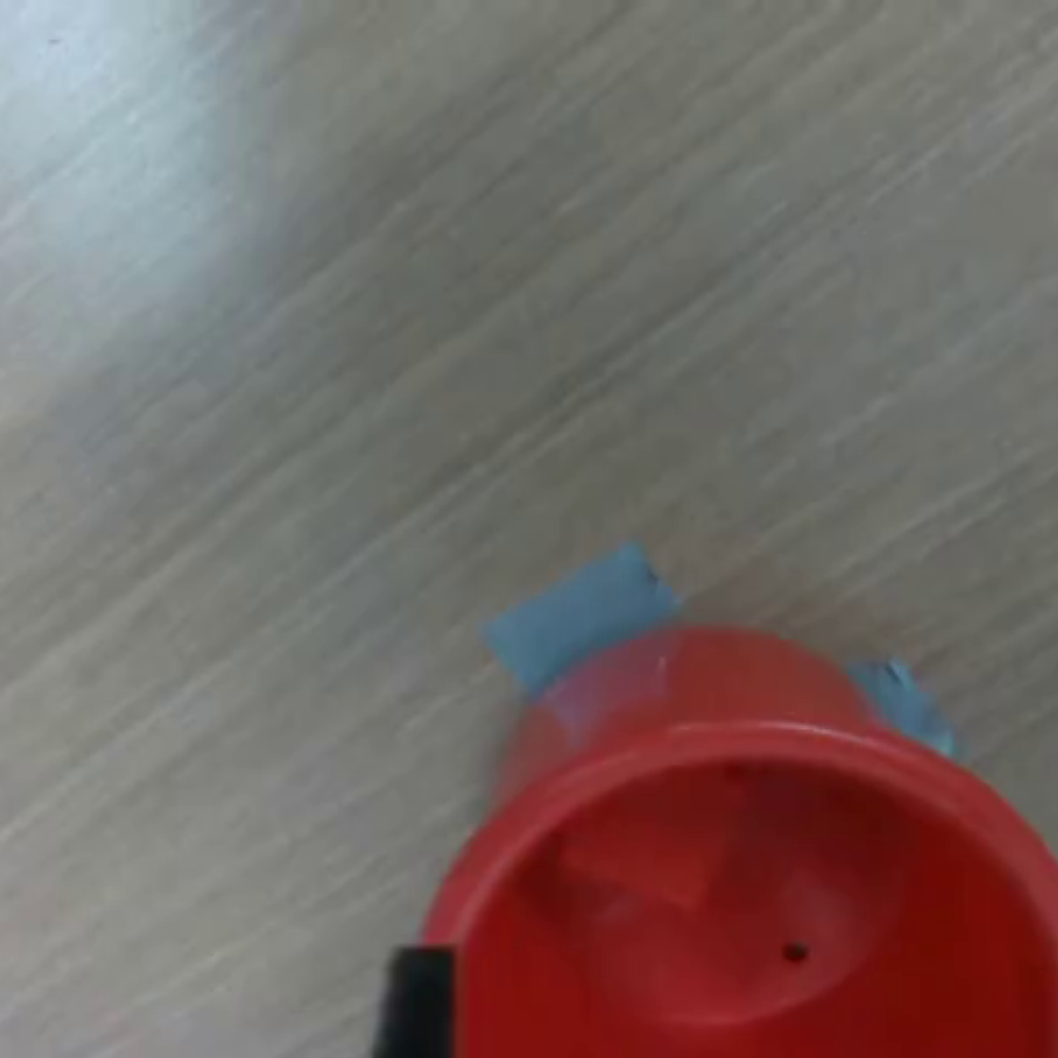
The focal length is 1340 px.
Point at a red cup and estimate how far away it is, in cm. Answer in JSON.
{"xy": [717, 869], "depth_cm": 25.2}
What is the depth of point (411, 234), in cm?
23.7
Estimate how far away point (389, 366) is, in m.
0.24
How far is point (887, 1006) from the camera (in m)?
0.24
